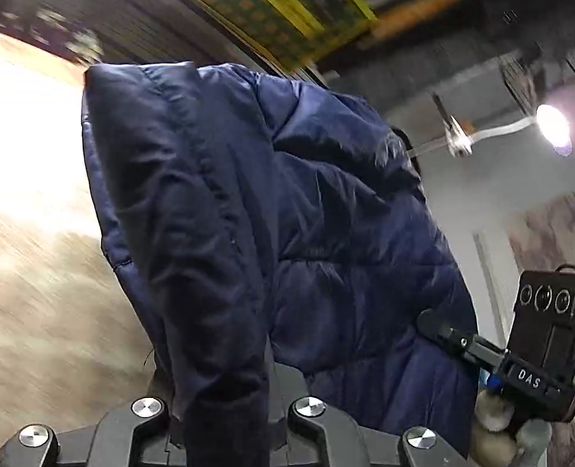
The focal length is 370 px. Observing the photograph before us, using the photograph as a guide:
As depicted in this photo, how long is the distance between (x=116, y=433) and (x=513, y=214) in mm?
1603

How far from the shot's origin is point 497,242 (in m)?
1.333

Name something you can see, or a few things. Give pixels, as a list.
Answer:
- navy jacket (254, 223)

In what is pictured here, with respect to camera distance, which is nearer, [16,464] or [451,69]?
[16,464]

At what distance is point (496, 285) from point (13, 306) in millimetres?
1515

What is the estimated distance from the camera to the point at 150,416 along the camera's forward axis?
7.3 centimetres

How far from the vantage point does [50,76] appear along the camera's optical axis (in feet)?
0.621

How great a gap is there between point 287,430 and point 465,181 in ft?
5.491

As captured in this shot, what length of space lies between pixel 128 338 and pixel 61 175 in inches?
3.93

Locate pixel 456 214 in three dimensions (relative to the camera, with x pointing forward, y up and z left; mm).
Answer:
(1499, 87, -754)

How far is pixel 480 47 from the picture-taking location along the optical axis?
64.3cm

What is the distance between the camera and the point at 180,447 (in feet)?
0.235

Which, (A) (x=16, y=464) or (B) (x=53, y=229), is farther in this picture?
(B) (x=53, y=229)

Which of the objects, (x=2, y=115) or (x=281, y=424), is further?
(x=2, y=115)

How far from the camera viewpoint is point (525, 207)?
1287 mm

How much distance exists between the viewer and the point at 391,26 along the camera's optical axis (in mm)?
742

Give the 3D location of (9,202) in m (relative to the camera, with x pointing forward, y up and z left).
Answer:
(0.141, 0.017, 0.136)

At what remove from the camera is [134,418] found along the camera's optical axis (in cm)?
7.1
